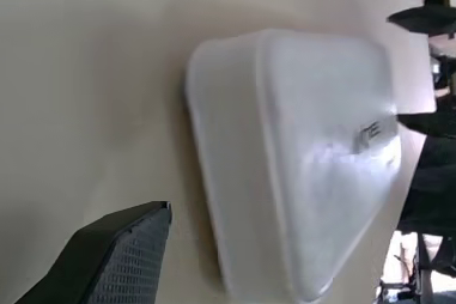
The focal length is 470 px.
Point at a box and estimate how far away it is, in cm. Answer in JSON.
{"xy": [295, 169], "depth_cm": 14.0}
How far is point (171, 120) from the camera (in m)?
0.149
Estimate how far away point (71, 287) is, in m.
0.065
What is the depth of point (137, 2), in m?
0.137
